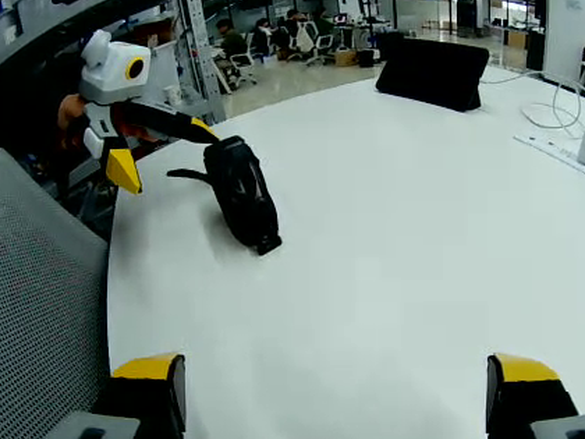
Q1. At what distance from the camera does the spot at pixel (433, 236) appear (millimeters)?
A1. 238 mm

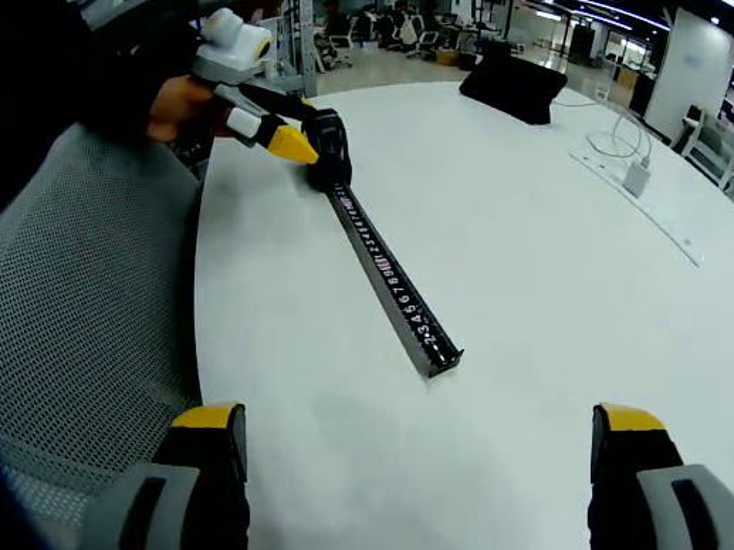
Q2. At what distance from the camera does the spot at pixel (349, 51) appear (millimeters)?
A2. 4040 mm

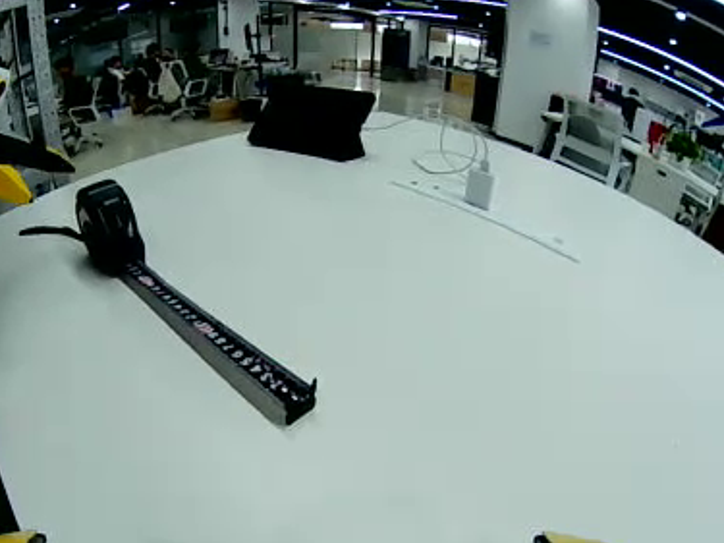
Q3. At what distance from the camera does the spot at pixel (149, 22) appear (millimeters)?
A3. 4865 mm

